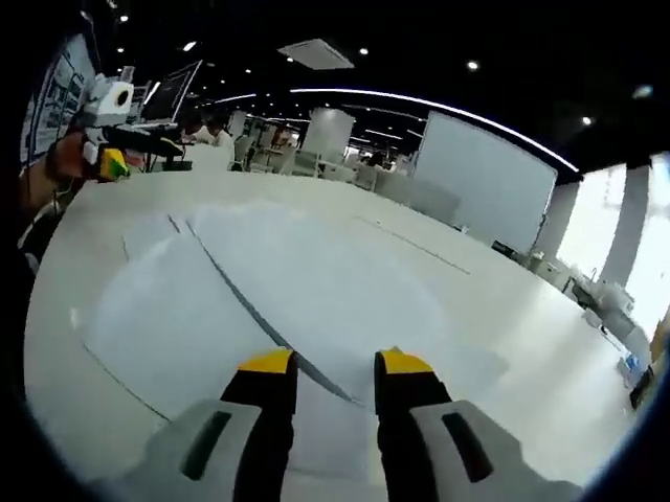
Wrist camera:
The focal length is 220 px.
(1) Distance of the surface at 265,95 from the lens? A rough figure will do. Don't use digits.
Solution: Four hundred thirty-two centimetres
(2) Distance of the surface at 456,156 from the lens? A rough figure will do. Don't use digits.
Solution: One hundred four centimetres
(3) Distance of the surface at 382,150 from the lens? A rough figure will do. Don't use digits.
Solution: Four hundred sixty-eight centimetres
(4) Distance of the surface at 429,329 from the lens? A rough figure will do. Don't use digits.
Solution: Nineteen centimetres
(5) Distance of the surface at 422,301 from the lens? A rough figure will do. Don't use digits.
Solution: Twenty-four centimetres
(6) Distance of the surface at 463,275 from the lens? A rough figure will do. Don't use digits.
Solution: Thirty-six centimetres
